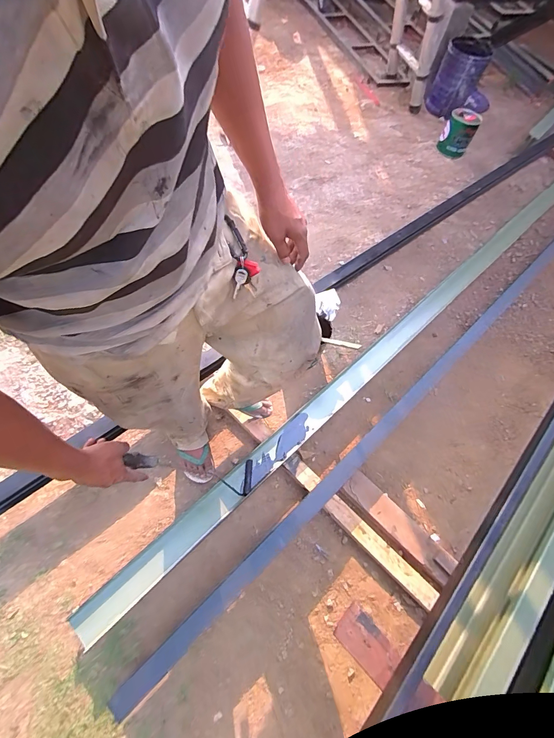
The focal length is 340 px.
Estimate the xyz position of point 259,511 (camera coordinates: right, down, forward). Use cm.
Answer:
(-6.0, 48.4, 113.8)

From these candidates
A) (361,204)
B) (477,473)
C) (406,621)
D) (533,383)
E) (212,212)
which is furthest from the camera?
(361,204)

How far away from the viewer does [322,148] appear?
2105 mm

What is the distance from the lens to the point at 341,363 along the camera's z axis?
139.2 centimetres

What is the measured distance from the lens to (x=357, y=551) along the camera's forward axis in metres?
1.106

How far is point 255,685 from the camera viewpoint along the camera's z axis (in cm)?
95.1

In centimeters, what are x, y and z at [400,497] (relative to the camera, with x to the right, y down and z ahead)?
(44.4, 46.1, 121.0)

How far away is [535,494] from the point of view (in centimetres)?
120.2

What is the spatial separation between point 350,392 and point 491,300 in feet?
3.020

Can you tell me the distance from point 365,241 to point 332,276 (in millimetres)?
434

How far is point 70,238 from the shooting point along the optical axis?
23.2cm

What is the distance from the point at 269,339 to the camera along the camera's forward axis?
695 millimetres

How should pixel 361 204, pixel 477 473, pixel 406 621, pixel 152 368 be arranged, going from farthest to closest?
pixel 361 204 → pixel 477 473 → pixel 406 621 → pixel 152 368

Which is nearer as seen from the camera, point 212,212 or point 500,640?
point 212,212

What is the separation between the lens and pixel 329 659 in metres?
0.993

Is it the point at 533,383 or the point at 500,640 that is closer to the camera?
the point at 500,640

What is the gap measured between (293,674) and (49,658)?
67.9 cm

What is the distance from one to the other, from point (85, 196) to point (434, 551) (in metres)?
1.320

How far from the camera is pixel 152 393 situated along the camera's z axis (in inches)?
22.42

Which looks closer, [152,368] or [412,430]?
[152,368]

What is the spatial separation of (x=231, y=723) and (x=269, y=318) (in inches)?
43.05

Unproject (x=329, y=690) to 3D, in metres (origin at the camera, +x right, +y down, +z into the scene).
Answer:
(0.149, 0.922, 0.963)

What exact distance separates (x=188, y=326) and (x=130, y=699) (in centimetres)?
94.0
